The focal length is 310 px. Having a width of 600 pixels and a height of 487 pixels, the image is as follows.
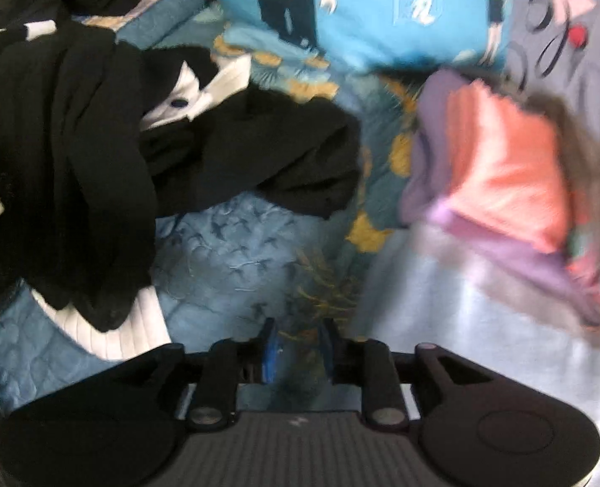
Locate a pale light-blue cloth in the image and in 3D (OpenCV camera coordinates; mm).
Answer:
(458, 319), at (124, 59, 217)

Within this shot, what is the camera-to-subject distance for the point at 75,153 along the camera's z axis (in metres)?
0.13

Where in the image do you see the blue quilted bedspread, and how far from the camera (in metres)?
(235,260), 0.211 metres

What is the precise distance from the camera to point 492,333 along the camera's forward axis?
21.7cm

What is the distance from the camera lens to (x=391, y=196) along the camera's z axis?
31.2 centimetres

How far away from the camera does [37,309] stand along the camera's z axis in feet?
0.48

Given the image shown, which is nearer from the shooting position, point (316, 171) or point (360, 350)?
point (360, 350)

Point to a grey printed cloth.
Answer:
[596,67]

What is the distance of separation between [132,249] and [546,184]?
32.3cm

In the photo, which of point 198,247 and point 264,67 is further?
point 264,67

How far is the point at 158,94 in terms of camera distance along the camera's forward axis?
0.18m

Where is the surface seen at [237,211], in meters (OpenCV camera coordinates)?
(-0.044, -0.023, 0.219)

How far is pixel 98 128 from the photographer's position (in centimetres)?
13.6

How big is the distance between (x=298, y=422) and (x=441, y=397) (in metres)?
0.03

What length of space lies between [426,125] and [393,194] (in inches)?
3.17

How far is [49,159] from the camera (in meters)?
0.13

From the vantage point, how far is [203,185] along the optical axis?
7.00 inches

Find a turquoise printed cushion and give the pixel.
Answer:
(374, 16)

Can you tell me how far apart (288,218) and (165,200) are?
0.309ft

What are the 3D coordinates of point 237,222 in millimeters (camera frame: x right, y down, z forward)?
(-44, -15, 217)

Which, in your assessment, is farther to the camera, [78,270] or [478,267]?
[478,267]
